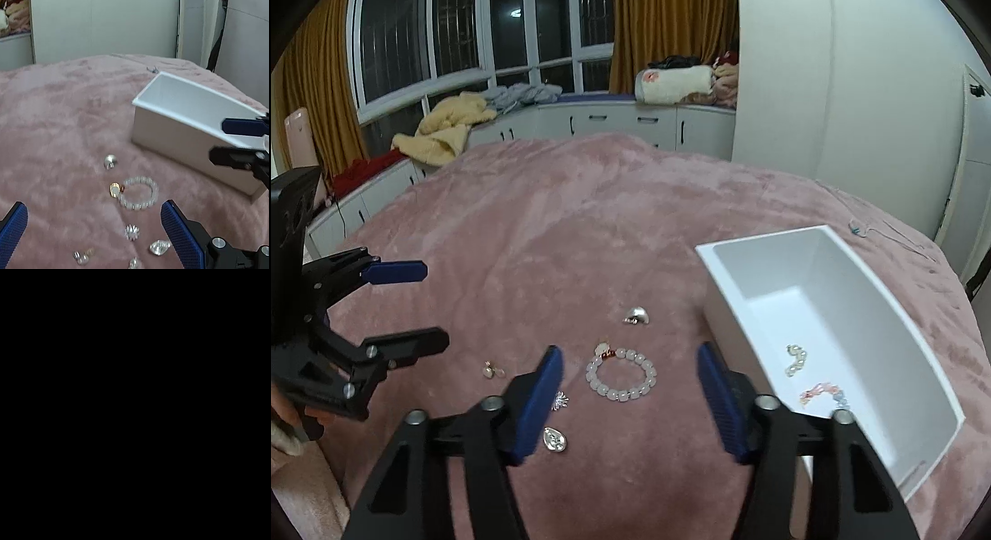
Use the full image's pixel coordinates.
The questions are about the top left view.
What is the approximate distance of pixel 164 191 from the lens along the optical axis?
297mm

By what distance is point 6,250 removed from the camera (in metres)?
0.063

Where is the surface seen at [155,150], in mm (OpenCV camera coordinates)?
(41, 30, 371)

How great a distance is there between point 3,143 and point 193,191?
1.138 feet

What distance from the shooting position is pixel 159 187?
30.1cm

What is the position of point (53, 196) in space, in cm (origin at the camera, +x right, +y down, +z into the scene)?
(-10.6, 8.3, 23.1)

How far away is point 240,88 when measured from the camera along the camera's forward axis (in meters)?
1.693

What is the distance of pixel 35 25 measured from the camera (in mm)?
923

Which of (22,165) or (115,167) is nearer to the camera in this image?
(22,165)

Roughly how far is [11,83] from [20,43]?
0.974 meters

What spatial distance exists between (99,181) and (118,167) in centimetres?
4.6

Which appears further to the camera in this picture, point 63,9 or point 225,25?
point 225,25

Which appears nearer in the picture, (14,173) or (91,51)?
(14,173)

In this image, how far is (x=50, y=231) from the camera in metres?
0.190

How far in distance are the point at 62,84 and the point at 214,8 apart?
1941mm

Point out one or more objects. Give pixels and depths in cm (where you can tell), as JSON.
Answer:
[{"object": "white bead bracelet", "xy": [140, 193]}, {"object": "star brooch", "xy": [132, 232], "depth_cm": 23.0}, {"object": "white box", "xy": [184, 137], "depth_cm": 32.1}, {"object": "crystal drop", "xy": [160, 247], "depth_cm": 21.6}]

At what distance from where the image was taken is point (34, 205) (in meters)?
0.208

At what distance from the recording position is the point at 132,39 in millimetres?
1388
